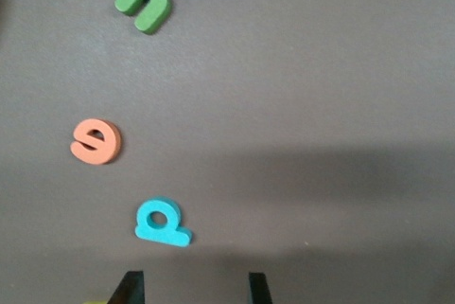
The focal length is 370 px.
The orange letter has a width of 3 cm.
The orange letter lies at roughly 20 cm from the camera.
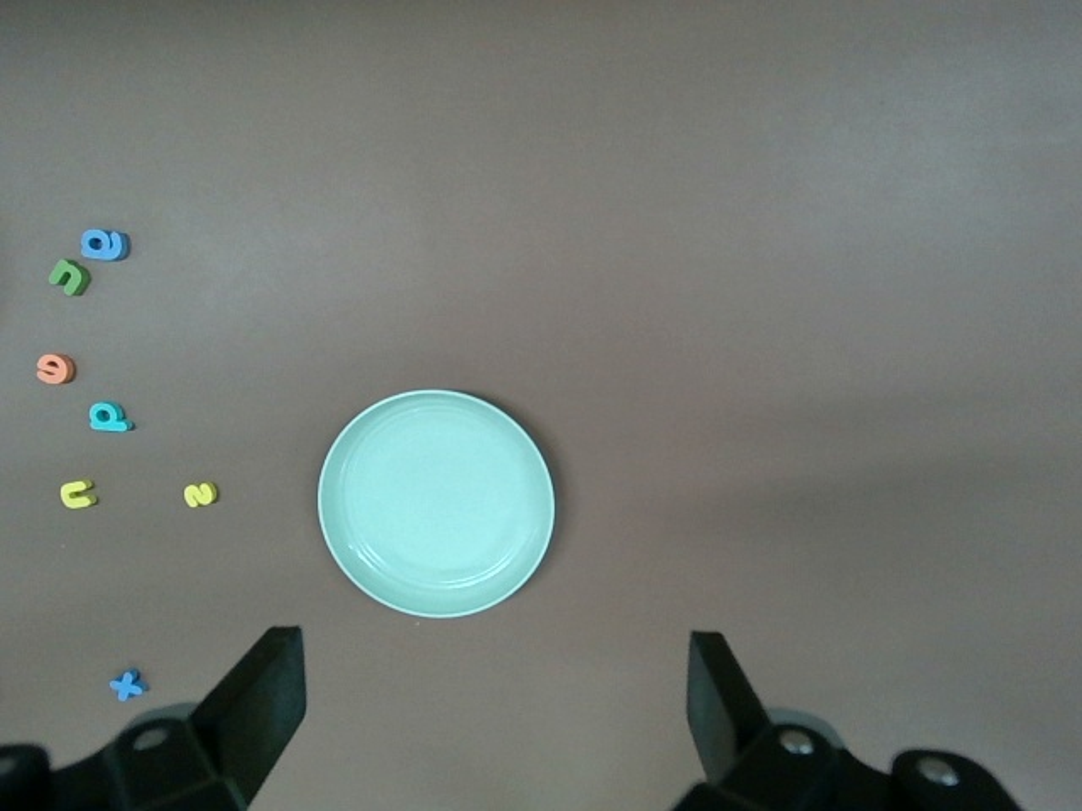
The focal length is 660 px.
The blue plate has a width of 20 cm.
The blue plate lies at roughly 57 cm from the camera.
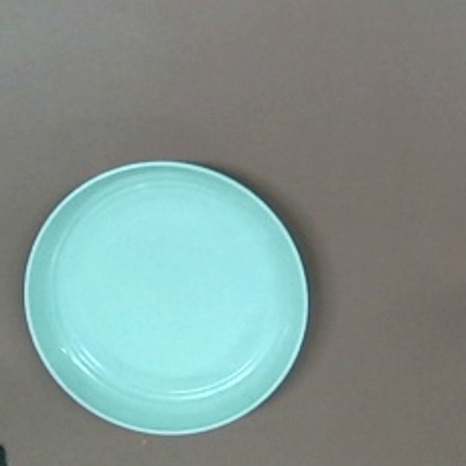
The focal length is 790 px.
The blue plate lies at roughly 57 cm from the camera.
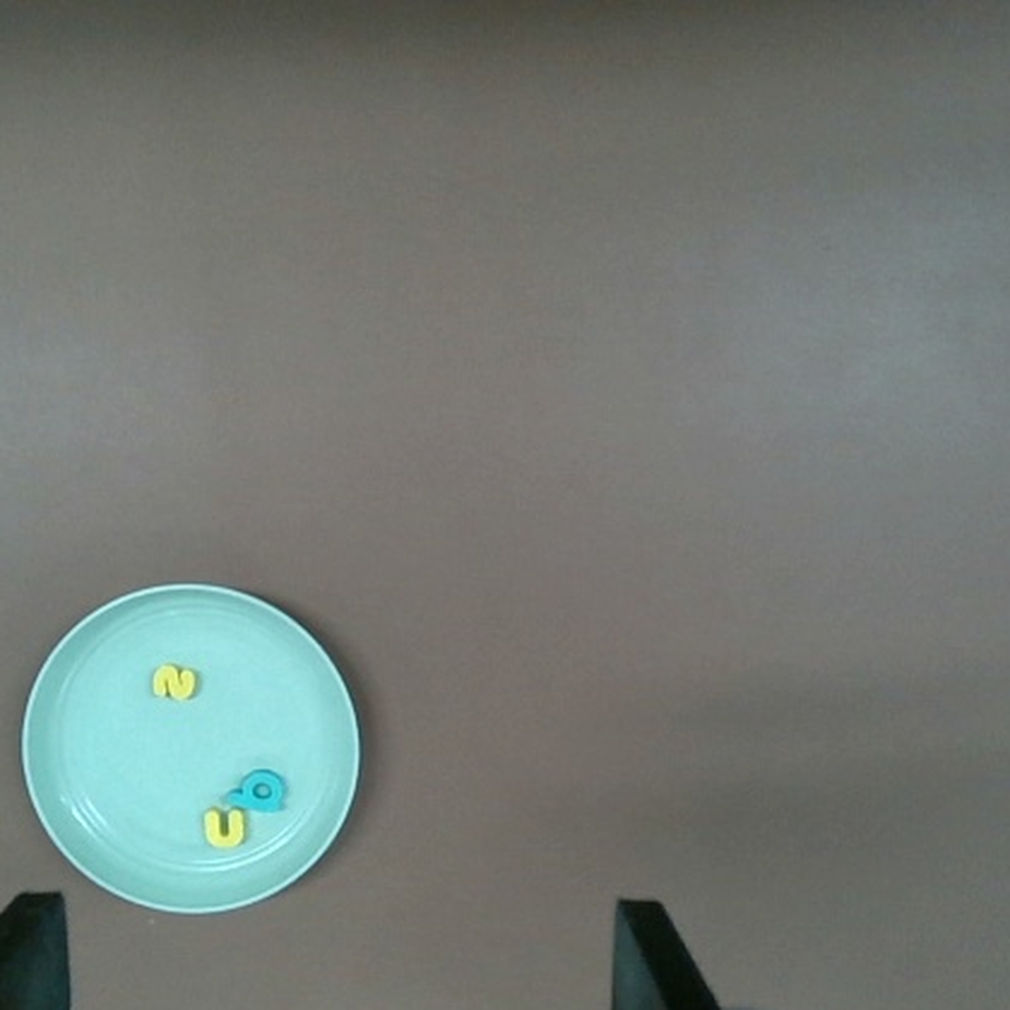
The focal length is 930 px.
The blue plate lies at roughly 57 cm from the camera.
